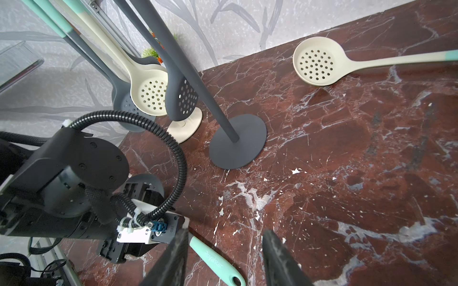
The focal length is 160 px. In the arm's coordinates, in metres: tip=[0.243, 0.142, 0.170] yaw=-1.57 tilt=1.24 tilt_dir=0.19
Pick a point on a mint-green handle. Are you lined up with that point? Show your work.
Mint-green handle: at (218, 264)
Spot straight below the gripper: (286, 269)
Offset right in the picture ≈ -0.092 m
Offset up in the picture ≈ 0.008 m
Picture right, in the arm's axes = (cos(yaw), sin(yaw)) = (cos(-1.57), sin(-1.57)) = (0.001, -1.000)
Picture up, in the arm's axes = (-sin(yaw), cos(yaw)) = (1.000, 0.001)
Move = offset right · picture right + offset up · picture up = -0.092 · (0.001, -1.000) + 0.008 · (1.000, 0.001) = (0.008, 0.092) m
Goal = tip + move = (0.243, 0.142) + (0.008, 0.092) = (0.251, 0.234) m
Length of the move = √(0.008² + 0.092²) = 0.092 m
Lined up (within 0.02 m)? 0.092 ≥ 0.02, so no
